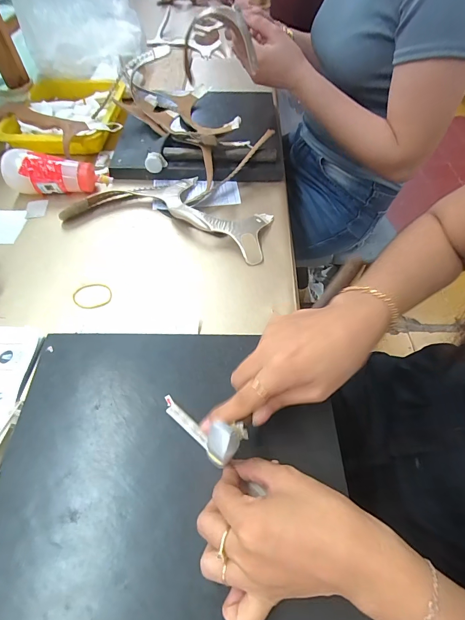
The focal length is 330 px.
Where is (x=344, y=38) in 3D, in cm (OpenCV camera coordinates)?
(16.9, -41.1, 49.1)

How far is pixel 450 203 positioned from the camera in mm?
341

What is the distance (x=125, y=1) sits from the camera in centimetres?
74.8

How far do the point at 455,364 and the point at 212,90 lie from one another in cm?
70.7

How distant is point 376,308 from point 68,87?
31.60 inches

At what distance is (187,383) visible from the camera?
0.34 metres

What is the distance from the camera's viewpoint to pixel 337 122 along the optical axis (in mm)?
532

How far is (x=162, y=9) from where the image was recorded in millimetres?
1138

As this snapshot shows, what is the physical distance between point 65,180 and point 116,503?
0.47 meters

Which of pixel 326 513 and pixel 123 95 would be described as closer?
pixel 326 513

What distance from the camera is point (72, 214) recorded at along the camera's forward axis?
49.8 centimetres

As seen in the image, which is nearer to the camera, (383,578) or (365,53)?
(383,578)

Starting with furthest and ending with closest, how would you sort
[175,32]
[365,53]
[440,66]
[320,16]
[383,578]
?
[175,32] > [320,16] > [365,53] > [440,66] > [383,578]

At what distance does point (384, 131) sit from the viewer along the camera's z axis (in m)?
0.50

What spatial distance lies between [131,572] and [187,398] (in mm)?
138

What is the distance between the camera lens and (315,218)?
67.6 cm

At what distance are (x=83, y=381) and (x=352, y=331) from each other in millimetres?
265

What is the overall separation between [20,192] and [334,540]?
0.61 metres

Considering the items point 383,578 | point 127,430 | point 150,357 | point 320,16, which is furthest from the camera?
point 320,16

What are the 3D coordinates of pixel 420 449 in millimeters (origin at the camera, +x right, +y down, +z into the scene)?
(200, 149, 352)

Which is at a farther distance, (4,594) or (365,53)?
(365,53)

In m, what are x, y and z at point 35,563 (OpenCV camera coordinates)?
(-0.150, 0.192, 0.251)

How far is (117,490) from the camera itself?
0.922 feet
